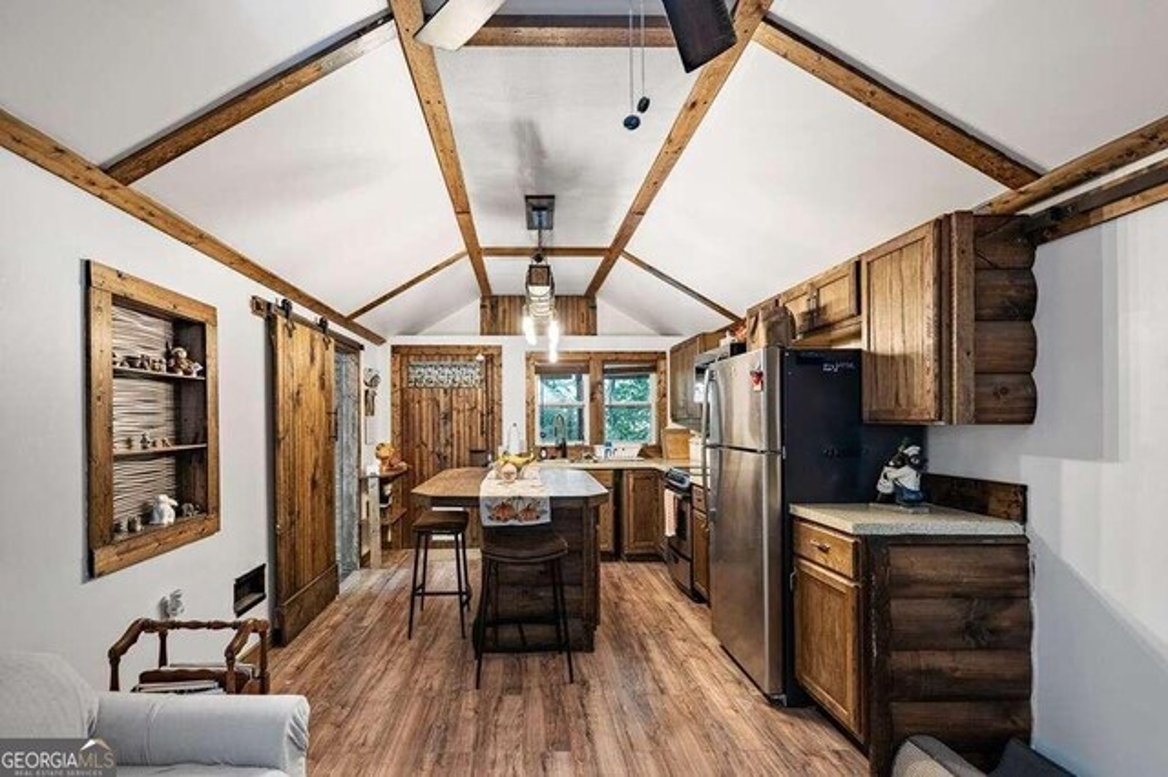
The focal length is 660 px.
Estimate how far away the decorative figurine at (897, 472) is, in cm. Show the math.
Edge pixels: (905, 439), (905, 504)
True span ≈ 29.9 cm
Span in pixels = 504 − 439 = 65 px
Depth = focal length × true span ÷ span in pixels = 660 × 29.9 ÷ 65 = 303.6 cm
